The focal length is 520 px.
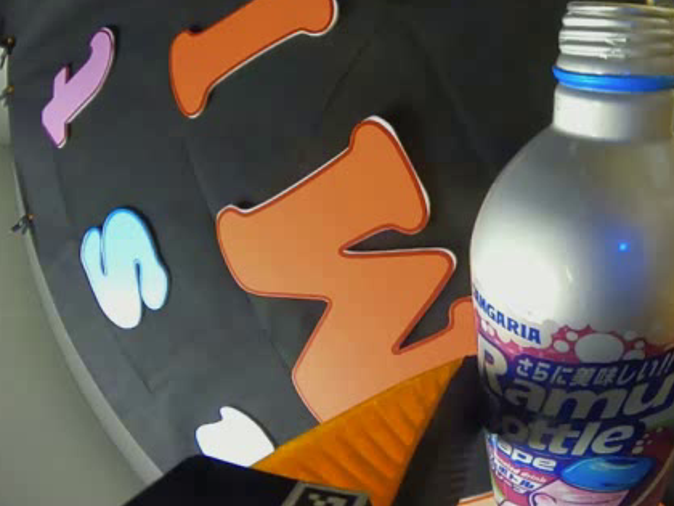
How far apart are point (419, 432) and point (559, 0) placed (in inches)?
23.04

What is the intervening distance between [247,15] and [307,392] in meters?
0.560

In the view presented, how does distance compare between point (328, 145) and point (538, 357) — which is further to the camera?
point (328, 145)

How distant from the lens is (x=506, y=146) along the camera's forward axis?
1.748ft

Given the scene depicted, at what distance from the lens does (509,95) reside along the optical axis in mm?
536

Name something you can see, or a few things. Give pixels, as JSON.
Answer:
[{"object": "silver water bottle", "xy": [605, 216]}]

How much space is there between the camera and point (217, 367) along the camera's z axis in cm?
76.3

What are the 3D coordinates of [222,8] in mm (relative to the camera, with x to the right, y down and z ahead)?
(-199, -363, 657)

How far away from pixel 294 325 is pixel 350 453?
0.566 metres

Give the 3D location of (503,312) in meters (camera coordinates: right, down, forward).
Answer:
(0.031, 0.013, 0.096)

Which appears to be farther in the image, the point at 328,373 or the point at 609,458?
the point at 328,373

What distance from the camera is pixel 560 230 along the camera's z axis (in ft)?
0.273

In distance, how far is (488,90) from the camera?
548mm

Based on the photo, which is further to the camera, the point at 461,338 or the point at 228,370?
the point at 228,370

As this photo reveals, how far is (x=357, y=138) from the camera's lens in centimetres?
61.8

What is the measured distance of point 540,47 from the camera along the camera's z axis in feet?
1.700

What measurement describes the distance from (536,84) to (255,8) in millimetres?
403

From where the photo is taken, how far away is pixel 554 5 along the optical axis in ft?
1.630
